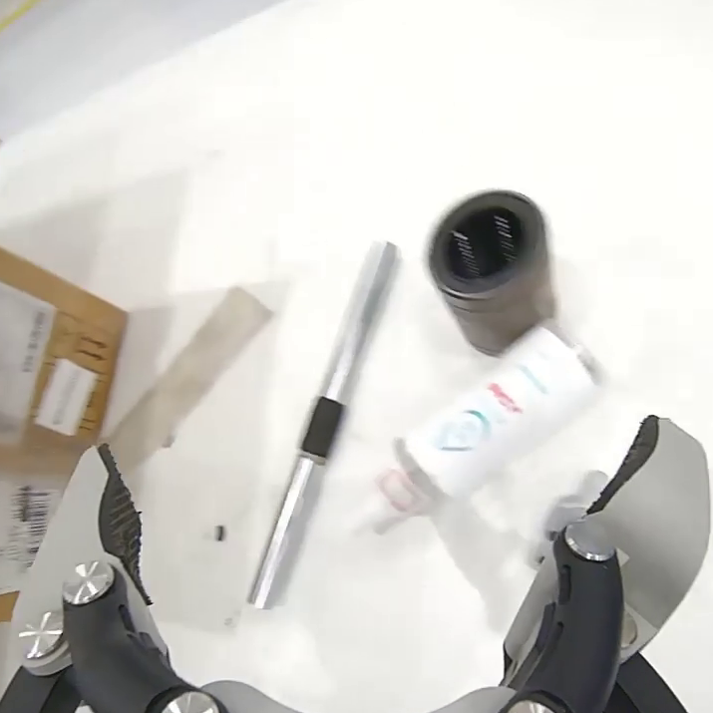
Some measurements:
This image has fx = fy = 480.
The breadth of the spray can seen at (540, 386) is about 37 mm.
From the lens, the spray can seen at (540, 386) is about 205 mm away.
